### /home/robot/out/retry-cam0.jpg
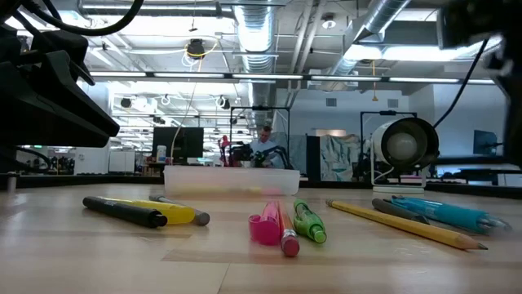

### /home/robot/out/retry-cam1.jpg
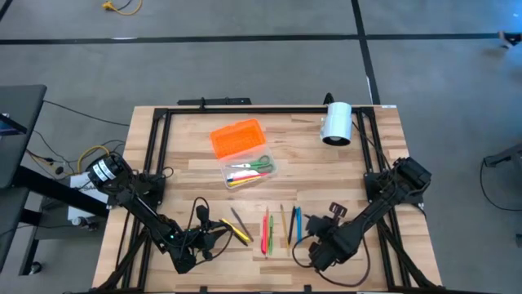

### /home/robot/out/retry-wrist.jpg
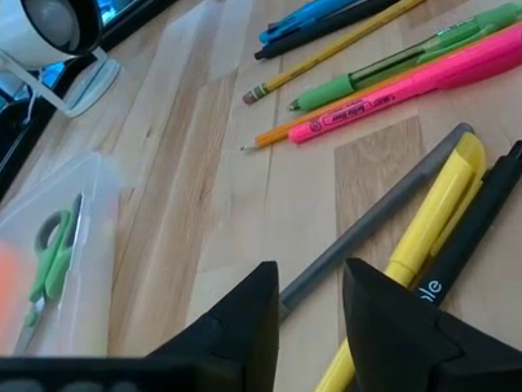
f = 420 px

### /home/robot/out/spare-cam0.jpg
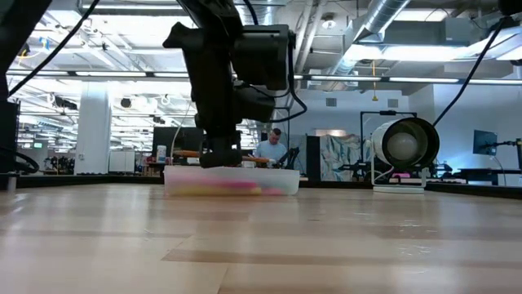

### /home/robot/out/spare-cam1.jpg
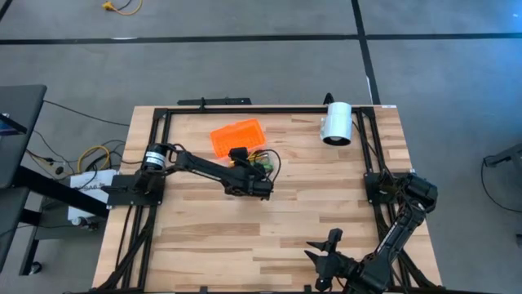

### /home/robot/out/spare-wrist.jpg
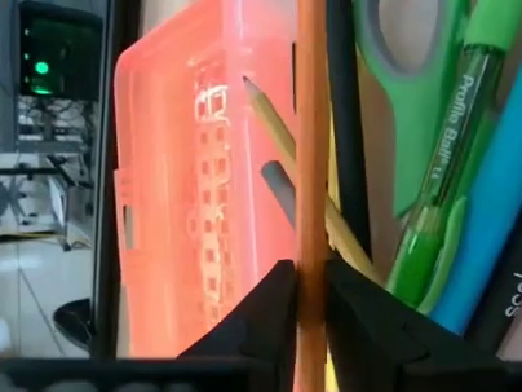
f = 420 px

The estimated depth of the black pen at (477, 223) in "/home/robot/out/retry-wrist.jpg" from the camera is 15 centimeters.
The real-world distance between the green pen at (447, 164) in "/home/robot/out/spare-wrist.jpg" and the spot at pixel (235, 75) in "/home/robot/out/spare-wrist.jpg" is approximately 9 centimeters.
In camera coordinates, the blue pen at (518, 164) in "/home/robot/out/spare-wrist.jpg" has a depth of 10 centimeters.
